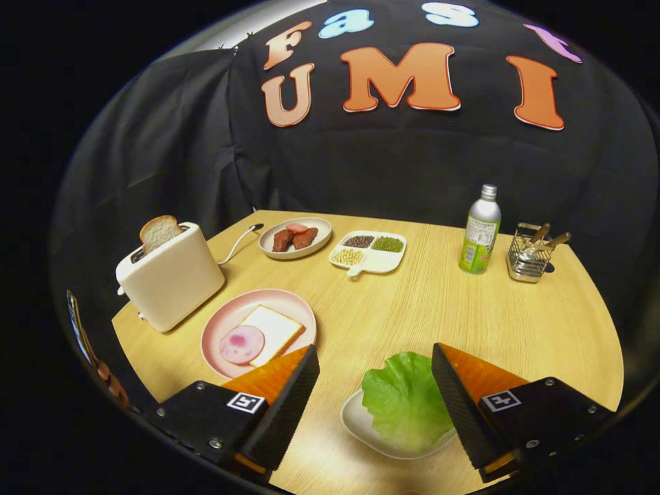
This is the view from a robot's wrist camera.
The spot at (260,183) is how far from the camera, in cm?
118.8

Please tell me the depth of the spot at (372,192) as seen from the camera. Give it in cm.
78.0

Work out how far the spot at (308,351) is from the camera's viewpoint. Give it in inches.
5.2

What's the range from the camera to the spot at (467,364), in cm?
9.1

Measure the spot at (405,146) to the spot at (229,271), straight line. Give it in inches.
25.8

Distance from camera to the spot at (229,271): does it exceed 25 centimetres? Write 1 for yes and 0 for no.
1

